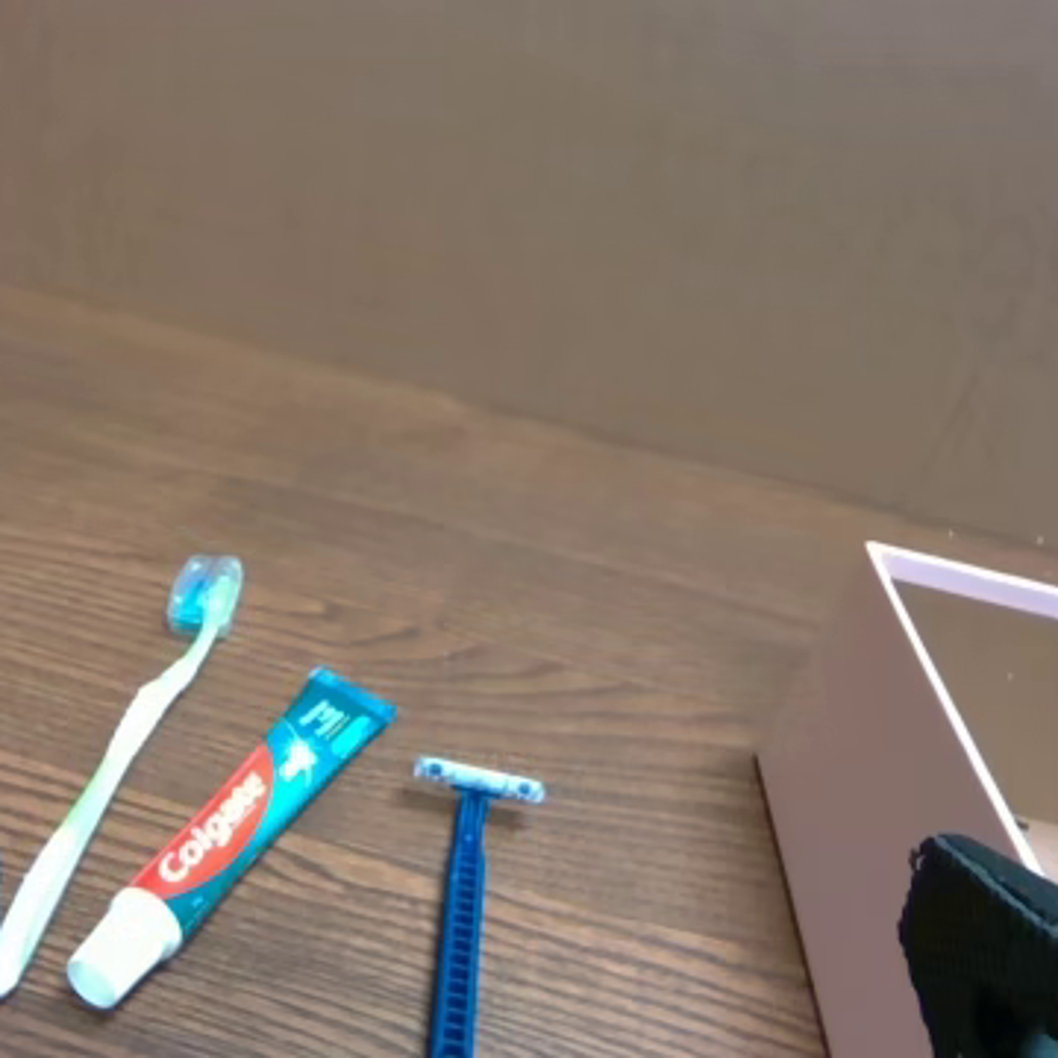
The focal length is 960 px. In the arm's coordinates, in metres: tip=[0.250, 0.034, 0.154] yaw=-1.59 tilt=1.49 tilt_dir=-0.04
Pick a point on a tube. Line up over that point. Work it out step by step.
Tube: pixel (336, 718)
Where the gripper would land: below the picture
Error right in the picture: about -0.003 m
Error up in the picture: about 0.190 m
Picture right, in the arm's axes = (cos(yaw), sin(yaw)) = (cos(-1.59), sin(-1.59)) = (-0.019, -1.000)
Picture up, in the arm's axes = (-sin(yaw), cos(yaw)) = (1.000, -0.019)
Move = error right * picture right + error up * picture up = -0.003 * (-0.019, -1.000) + 0.190 * (1.000, -0.019) = (0.190, -0.001) m
Target = tip + move = (0.250, 0.034) + (0.190, -0.001) = (0.440, 0.033) m
Length of the move = sqrt(0.190^2 + (-0.001)^2) = 0.190 m
Lined up before the move (within 0.02 m)? 0.190 >= 0.02, so no
